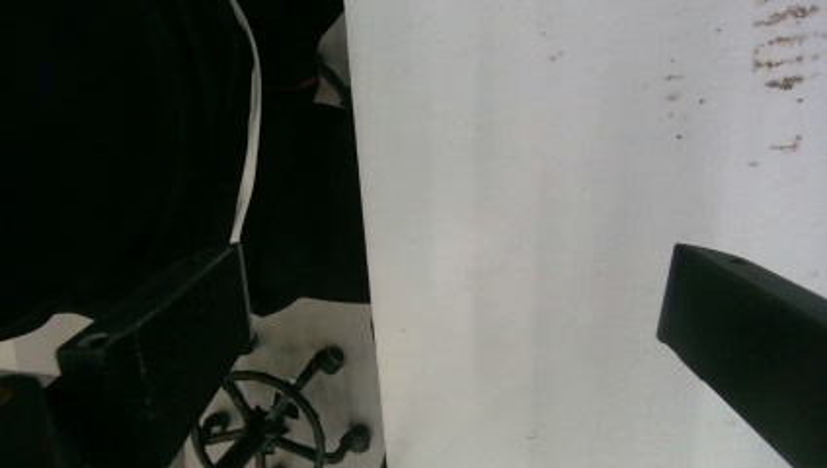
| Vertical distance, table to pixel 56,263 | 1.4 inches |
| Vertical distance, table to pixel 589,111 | 0.0 inches |
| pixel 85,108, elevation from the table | 1.0 inches |
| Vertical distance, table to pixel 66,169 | 1.4 inches |
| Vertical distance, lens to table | 10.3 inches |
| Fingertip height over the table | 6.0 inches |
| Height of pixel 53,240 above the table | 1.6 inches |
